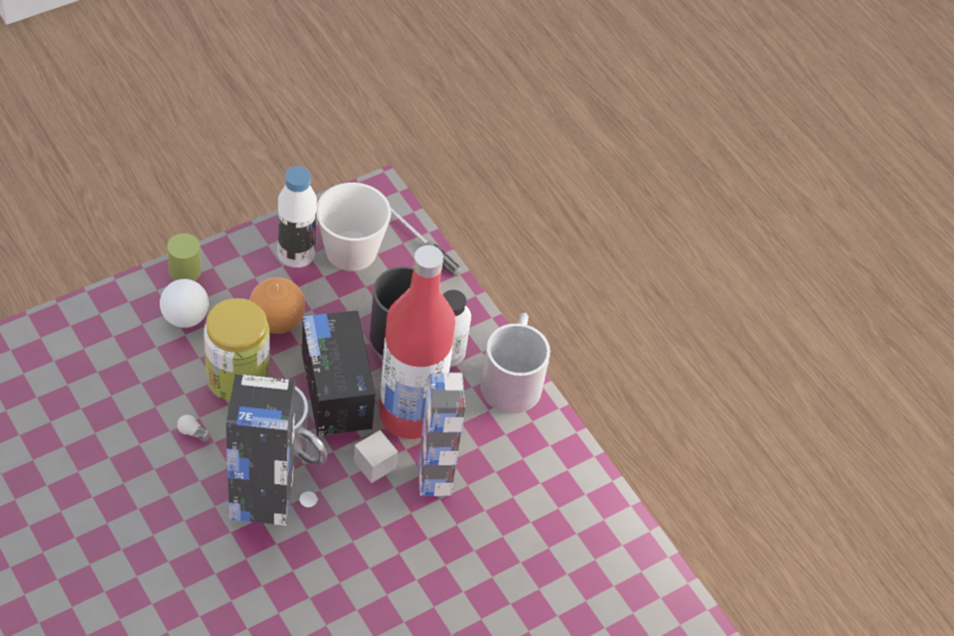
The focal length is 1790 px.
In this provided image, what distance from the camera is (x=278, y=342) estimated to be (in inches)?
85.27

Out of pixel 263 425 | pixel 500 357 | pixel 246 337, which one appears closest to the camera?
pixel 263 425

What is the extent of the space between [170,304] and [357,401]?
0.27 metres

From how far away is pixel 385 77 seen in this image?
10.725ft

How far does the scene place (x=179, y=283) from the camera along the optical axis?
213.5 centimetres

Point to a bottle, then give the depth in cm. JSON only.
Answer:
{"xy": [296, 219], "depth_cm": 215.8}

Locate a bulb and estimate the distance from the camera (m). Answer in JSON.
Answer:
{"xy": [192, 427], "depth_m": 2.061}

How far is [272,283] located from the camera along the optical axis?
84.28 inches

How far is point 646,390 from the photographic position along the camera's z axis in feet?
9.56

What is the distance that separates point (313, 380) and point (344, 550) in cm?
20.0

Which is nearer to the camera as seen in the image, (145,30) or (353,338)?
(353,338)

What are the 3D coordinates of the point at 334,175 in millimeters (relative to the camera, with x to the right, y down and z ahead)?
(-249, -249, 3119)

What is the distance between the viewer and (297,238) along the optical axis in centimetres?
218.9

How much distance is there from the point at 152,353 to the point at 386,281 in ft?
0.96

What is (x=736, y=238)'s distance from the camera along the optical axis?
10.236 ft

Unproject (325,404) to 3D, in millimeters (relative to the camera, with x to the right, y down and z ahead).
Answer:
(-173, 99, 2041)

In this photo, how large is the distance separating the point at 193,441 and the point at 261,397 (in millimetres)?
228

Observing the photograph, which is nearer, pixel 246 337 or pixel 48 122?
pixel 246 337

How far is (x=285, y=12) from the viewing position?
3.34 m
